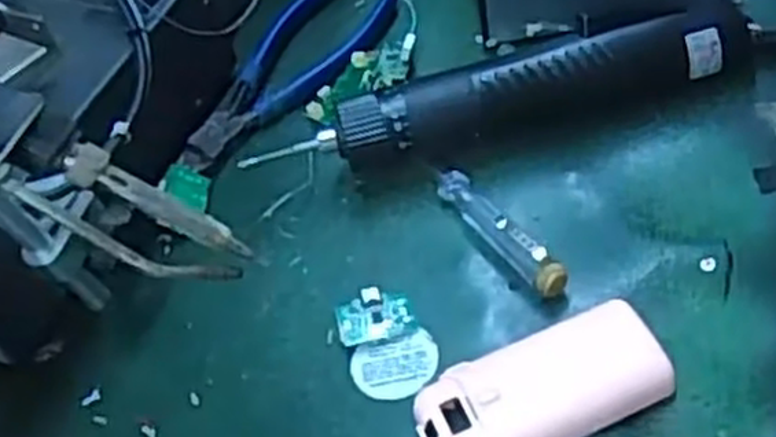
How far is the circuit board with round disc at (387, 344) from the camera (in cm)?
38.9
